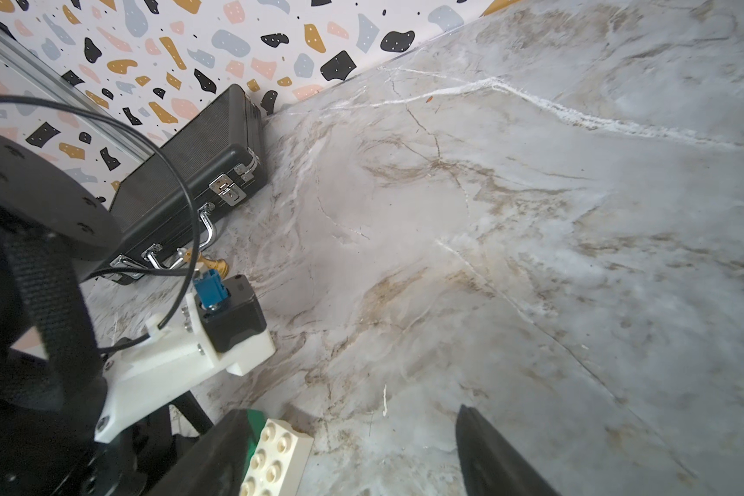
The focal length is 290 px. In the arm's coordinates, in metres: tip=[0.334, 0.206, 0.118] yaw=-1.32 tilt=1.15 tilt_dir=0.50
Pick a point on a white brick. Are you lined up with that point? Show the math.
White brick: pixel (272, 467)
Going straight down, the gripper lands at: (440, 449)
Offset right in the image ≈ -0.107 m
Offset up in the image ≈ -0.009 m
Image right, in the arm's axes = (cos(yaw), sin(yaw)) = (cos(-1.32), sin(-1.32)) = (0.248, -0.969)
Image up, in the arm's axes = (-sin(yaw), cos(yaw)) = (0.969, 0.248)
Move = offset right · image right + offset up · image up = -0.107 · (0.248, -0.969) + (-0.009) · (0.969, 0.248) = (-0.035, 0.101) m
Goal = tip + move = (0.334, 0.206) + (-0.035, 0.101) = (0.299, 0.307) m
Length of the move = √((-0.035)² + 0.101²) = 0.107 m
Lined up (within 0.02 m)? 0.107 ≥ 0.02, so no
